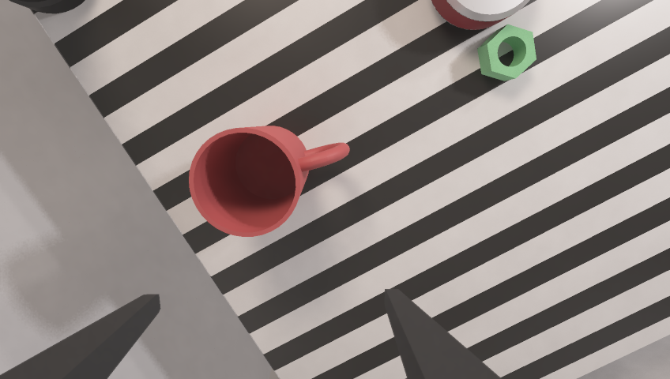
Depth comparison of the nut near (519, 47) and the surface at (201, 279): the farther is the surface at (201, 279).
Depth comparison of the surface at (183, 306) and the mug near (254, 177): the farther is the surface at (183, 306).
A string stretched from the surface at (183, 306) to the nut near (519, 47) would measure 57.4 cm.
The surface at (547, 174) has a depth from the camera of 33.7 cm.
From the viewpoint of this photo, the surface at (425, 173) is 33.4 cm away.
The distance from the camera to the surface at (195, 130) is 32.3 cm.
